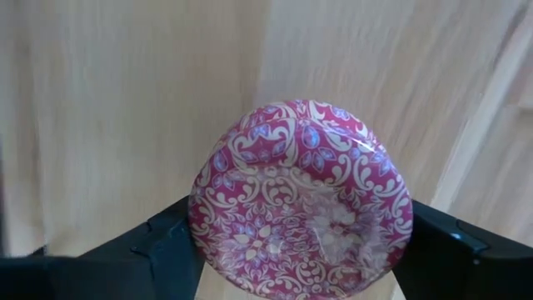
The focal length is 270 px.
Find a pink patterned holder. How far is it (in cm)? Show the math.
Position in the image: (301, 212)
Endpoints: (227, 134), (374, 281)
Apparent size = √((374 - 227)² + (281 - 134)²) = 208 px
Physical size ≈ 6.3 cm
Distance from the camera = focal length × physical size / apparent size = 270 × 6.3 / 208 = 8.2 cm
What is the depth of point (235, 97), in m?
0.120
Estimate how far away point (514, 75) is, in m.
0.140
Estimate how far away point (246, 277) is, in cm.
8.6
